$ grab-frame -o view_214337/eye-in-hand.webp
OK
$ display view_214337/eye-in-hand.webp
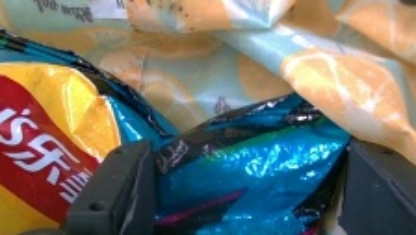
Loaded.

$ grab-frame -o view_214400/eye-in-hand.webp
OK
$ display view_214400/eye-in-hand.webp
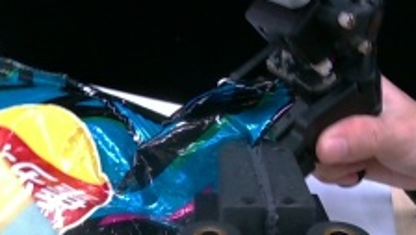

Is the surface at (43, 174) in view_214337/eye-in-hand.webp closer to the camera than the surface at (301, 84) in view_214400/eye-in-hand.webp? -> Yes.
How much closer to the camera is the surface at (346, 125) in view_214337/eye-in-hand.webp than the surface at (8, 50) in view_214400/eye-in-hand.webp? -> 132.6 cm.
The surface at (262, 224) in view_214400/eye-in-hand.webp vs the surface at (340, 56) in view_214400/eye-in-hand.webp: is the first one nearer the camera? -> Yes.
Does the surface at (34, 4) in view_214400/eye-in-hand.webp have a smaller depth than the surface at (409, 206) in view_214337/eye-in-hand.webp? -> No.
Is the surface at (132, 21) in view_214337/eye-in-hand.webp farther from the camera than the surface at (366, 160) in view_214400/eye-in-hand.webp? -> No.
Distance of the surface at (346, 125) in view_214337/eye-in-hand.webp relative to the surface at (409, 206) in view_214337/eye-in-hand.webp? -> 2.4 cm.
